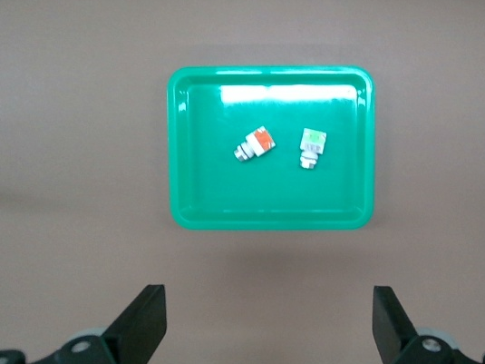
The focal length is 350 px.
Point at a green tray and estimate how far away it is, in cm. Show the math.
Location: (218, 104)
Edge pixels: (169, 147), (373, 147)
Span in the image = 373 − 169 = 204 px
Actual span ≈ 32.9 cm
Depth = focal length × actual span ÷ span in the image = 350 × 32.9 ÷ 204 = 56.4 cm
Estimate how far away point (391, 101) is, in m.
0.584
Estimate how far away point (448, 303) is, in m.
0.605
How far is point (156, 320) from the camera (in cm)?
14.1
